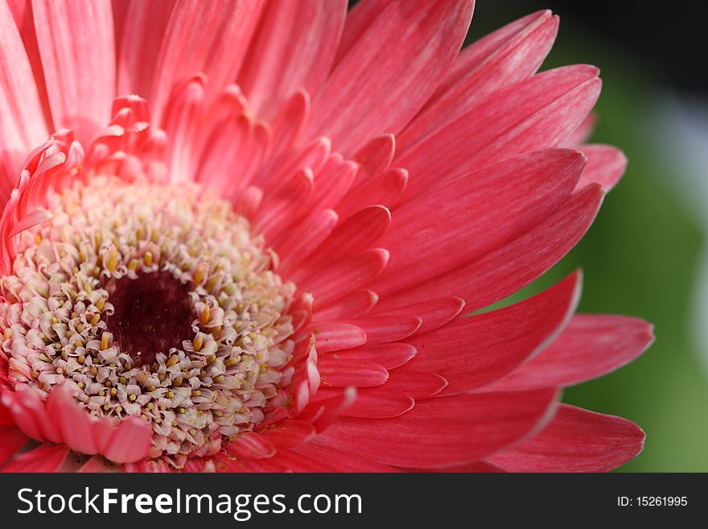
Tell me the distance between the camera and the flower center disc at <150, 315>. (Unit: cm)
11.8 centimeters.
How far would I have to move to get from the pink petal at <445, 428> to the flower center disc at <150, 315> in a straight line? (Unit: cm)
3.4 centimeters.
